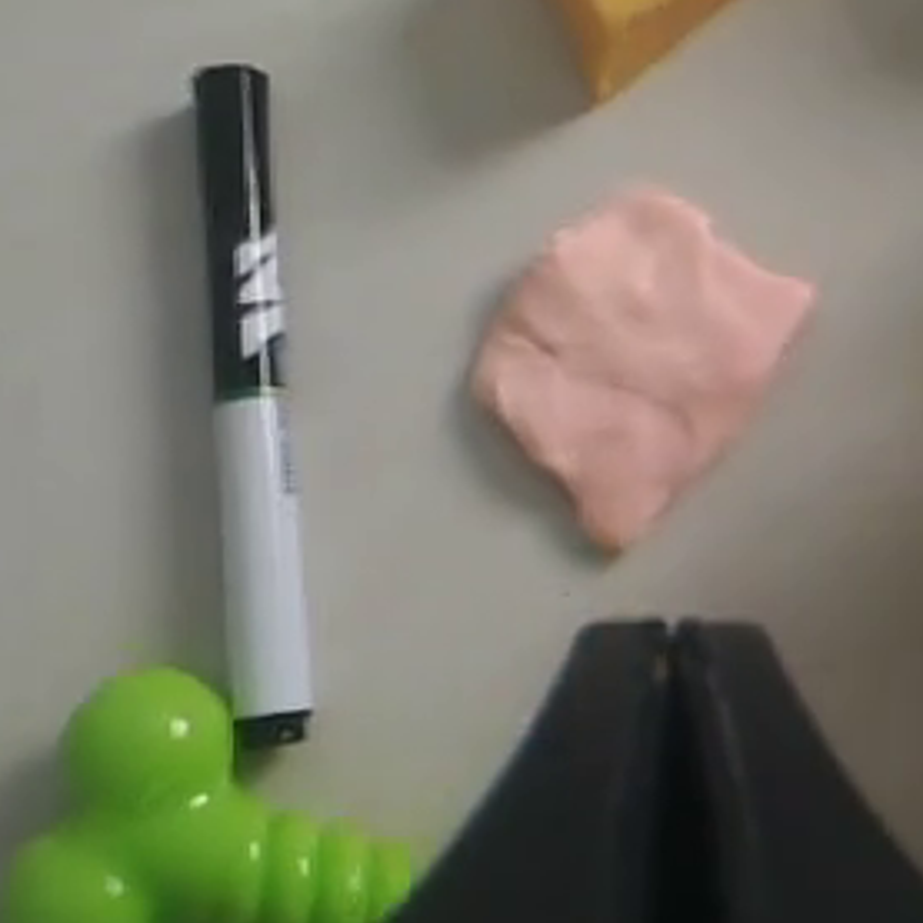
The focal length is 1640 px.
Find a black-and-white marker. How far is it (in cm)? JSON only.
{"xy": [258, 498], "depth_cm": 33.6}
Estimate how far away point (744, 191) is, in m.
0.379
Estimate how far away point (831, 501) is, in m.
0.360
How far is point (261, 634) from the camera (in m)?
0.328
